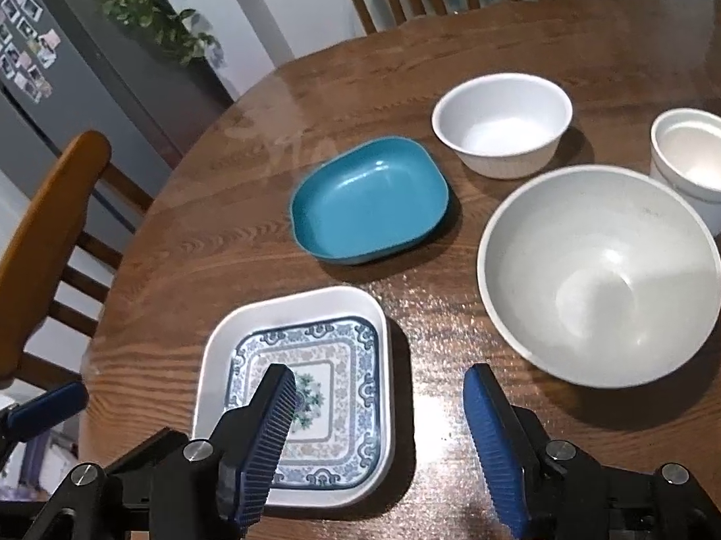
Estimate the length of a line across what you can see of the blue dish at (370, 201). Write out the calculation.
Physical size ≈ 13.1 cm
Opposite edges: (296, 241), (439, 169)
Size in pixels = √((439 − 296)² + (241 − 169)²) = 160 px
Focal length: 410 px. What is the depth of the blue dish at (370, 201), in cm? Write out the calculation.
Distance = focal length × physical size ÷ size in pixels = 410 × 13.1 ÷ 160 = 33.6 cm
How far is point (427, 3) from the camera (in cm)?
108.4
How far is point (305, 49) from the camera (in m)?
1.393
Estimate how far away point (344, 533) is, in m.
0.205
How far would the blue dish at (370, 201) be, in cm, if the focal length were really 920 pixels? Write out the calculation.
Distance = focal length × physical size ÷ size in pixels = 920 × 13.1 ÷ 160 = 75.3 cm
